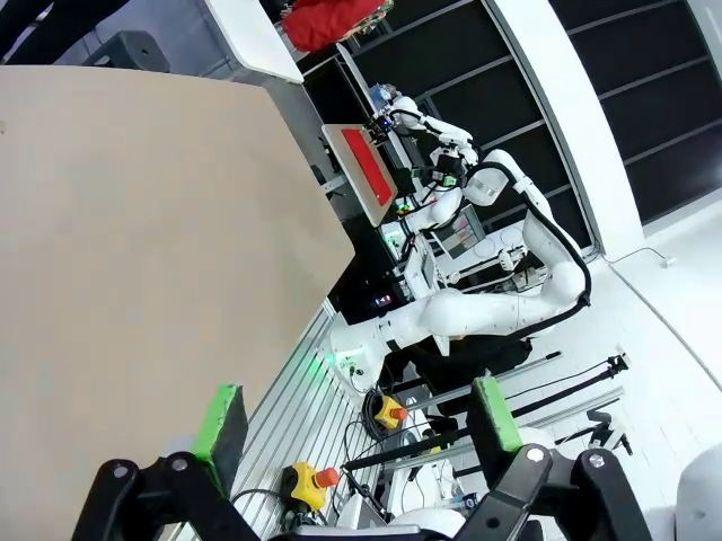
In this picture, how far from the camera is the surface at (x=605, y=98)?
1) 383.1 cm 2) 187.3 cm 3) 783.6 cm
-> 1) 383.1 cm
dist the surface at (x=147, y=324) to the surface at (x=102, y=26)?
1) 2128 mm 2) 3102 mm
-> 1) 2128 mm
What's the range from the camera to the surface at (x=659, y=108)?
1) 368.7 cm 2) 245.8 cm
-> 1) 368.7 cm
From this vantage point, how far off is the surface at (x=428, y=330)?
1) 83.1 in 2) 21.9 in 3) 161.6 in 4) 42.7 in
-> 4) 42.7 in
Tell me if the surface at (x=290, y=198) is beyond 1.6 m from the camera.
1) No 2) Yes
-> 1) No
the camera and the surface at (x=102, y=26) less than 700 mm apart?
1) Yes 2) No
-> 2) No
